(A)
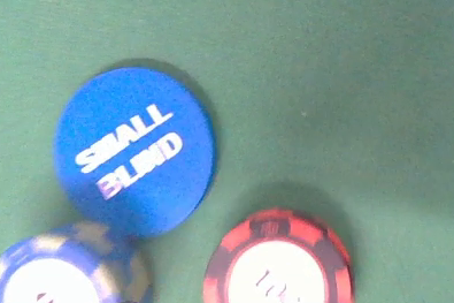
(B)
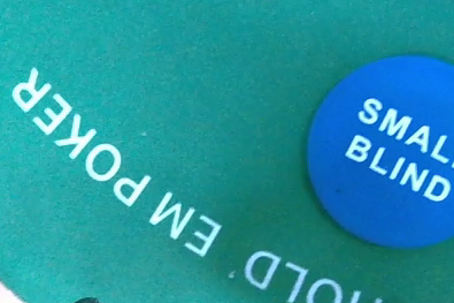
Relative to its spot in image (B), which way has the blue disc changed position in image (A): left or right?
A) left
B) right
A
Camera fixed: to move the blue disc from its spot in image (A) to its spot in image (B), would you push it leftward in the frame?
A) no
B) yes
A
